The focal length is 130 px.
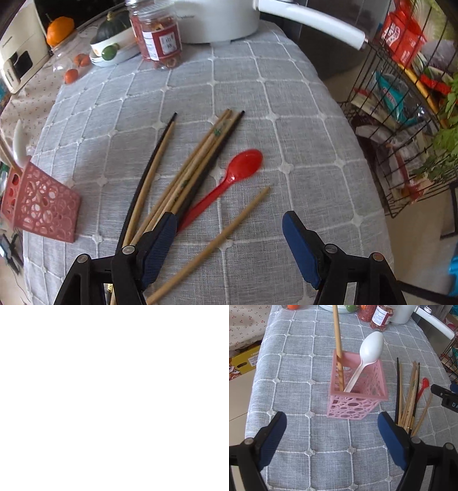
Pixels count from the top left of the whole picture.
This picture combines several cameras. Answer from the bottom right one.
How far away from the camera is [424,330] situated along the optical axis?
2.507ft

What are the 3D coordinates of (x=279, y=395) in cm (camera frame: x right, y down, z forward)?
(-12.3, -0.3, 24.0)

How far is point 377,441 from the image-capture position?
0.243 m

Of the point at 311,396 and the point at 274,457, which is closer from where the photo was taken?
the point at 274,457

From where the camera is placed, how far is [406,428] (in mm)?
255

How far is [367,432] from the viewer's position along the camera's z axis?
248 millimetres

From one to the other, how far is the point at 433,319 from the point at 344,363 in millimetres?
461

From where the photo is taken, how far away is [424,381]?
0.335 meters

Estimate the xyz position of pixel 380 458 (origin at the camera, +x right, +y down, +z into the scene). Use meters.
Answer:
(0.071, 0.116, 0.230)

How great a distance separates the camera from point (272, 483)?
0.550 feet

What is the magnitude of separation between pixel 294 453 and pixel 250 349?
20.50 inches

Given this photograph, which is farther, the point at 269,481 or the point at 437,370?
the point at 437,370

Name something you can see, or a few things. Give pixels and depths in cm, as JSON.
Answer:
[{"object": "white plastic spoon", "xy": [370, 352], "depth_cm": 18.2}, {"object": "long wooden stick", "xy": [336, 328], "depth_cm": 15.8}, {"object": "pink perforated plastic basket", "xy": [355, 402], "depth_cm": 18.5}]

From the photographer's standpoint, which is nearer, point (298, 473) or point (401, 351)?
point (298, 473)

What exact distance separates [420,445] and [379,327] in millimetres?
398

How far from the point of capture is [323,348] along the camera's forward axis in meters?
0.307

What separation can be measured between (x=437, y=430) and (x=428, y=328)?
2.903ft

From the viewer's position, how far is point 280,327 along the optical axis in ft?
1.004
